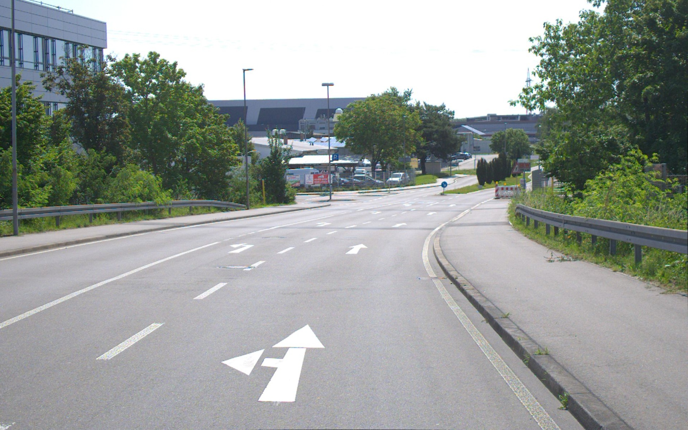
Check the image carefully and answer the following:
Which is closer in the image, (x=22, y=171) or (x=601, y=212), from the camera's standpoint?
(x=601, y=212)

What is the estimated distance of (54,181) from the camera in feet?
147

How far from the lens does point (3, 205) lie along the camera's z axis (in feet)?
130

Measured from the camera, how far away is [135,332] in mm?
12687

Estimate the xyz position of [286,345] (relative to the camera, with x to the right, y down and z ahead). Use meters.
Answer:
(-0.53, 1.28, 11.73)

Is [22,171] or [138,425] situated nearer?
[138,425]

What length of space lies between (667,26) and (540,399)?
2604 centimetres

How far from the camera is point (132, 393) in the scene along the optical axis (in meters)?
8.97

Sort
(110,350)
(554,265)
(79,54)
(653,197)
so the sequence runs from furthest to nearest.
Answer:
(79,54), (653,197), (554,265), (110,350)

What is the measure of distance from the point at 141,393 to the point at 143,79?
53.7m

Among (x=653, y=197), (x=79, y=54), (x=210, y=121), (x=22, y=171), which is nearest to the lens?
(x=653, y=197)

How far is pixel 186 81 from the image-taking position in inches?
2521

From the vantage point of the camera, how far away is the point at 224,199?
2570 inches

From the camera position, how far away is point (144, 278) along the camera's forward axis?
1976 centimetres

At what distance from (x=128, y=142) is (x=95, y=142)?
4.65 ft

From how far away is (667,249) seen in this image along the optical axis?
19.5m

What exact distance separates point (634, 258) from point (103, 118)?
124 ft

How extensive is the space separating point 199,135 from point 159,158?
290 centimetres

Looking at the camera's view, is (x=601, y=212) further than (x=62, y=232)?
No

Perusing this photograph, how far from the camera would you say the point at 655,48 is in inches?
1292

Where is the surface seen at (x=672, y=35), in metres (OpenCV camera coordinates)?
(8.93, -4.69, 33.11)

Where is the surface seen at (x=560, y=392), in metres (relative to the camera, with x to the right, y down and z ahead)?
(1.63, 1.34, 9.14)

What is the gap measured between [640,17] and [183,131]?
99.7 feet
